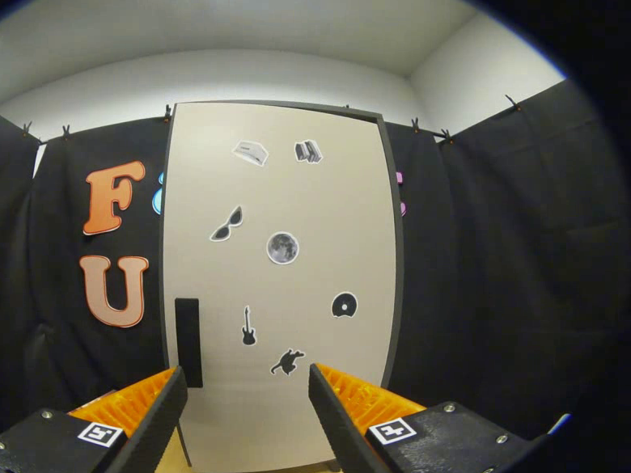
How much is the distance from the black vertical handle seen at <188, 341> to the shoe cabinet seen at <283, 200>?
25.4 cm
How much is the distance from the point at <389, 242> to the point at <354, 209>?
7.6 cm
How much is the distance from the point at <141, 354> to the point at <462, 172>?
160.3 cm
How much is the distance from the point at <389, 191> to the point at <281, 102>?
23.1 cm
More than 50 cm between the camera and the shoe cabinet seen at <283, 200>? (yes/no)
no
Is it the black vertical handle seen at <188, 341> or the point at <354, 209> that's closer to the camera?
the black vertical handle seen at <188, 341>
